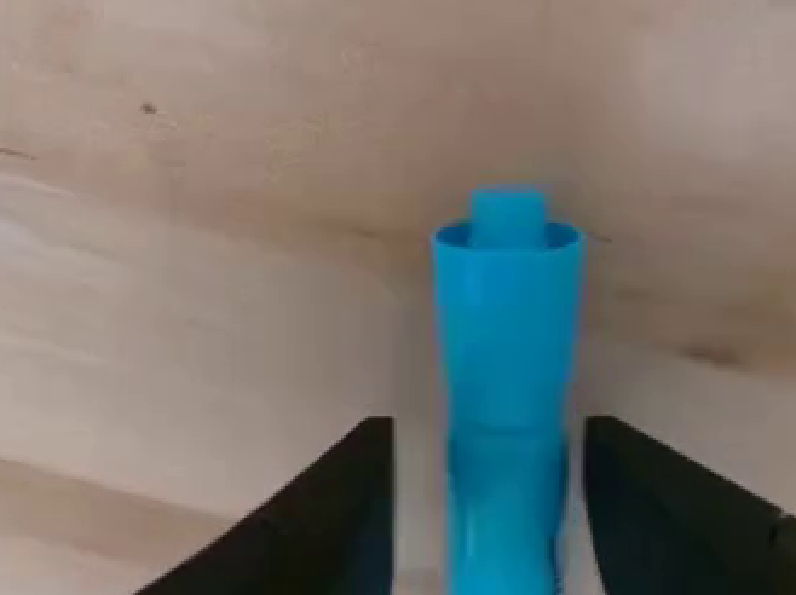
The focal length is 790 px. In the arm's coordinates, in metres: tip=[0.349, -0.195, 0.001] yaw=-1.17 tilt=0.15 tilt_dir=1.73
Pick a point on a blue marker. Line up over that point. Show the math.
Blue marker: pixel (502, 402)
Where the gripper would land: (497, 457)
Offset right in the image ≈ 0.001 m
Offset up in the image ≈ 0.012 m
Image right, in the arm's axes = (cos(yaw), sin(yaw)) = (cos(-1.17), sin(-1.17)) = (0.390, -0.921)
Image up, in the arm's axes = (-sin(yaw), cos(yaw)) = (0.921, 0.390)
Move = offset right × image right + offset up × image up = 0.001 × (0.390, -0.921) + 0.012 × (0.921, 0.390) = (0.011, 0.004) m
New position = tip + move = (0.349, -0.195) + (0.011, 0.004) = (0.360, -0.191) m
Length of the move = √(0.011² + 0.004²) = 0.012 m
Lined up to begin with (within 0.02 m)? 0.012 < 0.02, so yes
